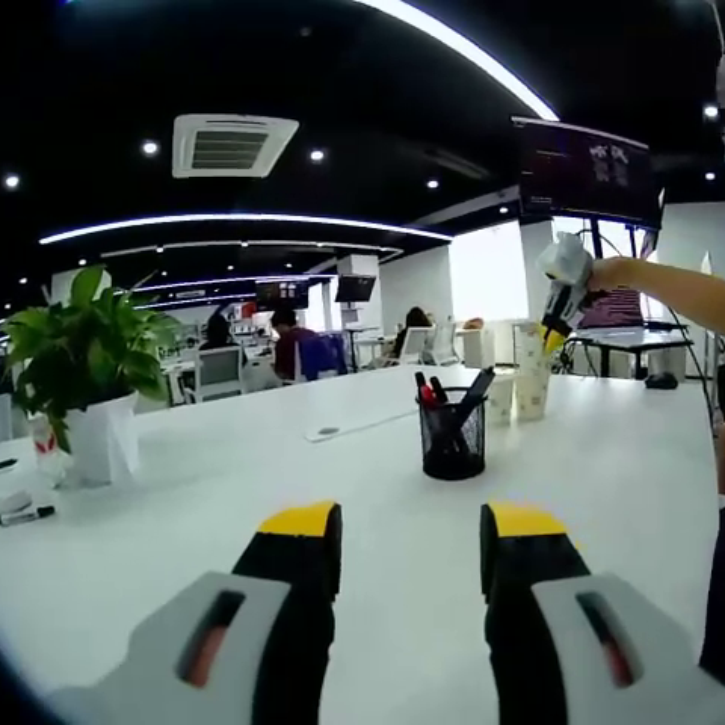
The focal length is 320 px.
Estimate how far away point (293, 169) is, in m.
2.916
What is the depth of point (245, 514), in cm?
29.9
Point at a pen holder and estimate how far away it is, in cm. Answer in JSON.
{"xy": [453, 449], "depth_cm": 35.9}
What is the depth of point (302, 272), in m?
5.629
